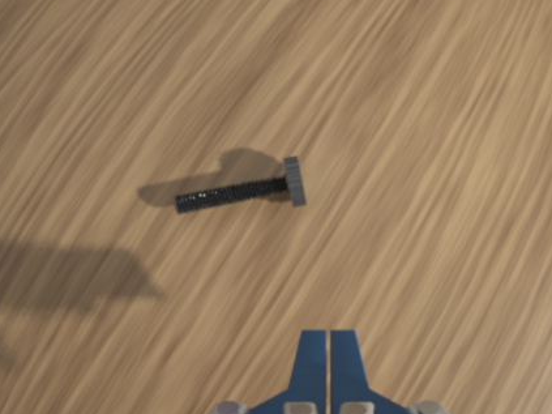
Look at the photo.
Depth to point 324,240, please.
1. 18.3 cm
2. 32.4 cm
1
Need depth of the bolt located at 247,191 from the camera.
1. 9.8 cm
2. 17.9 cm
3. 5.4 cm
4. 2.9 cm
2
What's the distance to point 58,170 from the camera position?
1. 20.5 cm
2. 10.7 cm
1
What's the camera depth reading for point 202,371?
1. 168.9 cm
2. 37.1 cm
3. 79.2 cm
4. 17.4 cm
4
